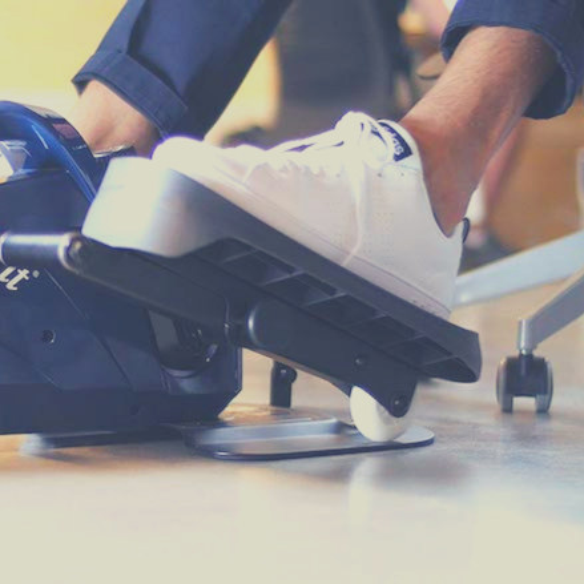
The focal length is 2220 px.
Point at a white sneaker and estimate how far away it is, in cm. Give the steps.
Position in the image: (339, 201)
Endpoints: (166, 140), (459, 254)
Size in the image = √((459 − 166)² + (254 − 140)²) = 314 px
Real size ≈ 25.6 cm
Distance = focal length × real size / size in the image = 2220 × 25.6 / 314 = 181.0 cm
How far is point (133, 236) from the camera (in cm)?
170.5
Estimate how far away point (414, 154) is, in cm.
183.1
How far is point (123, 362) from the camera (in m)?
1.957
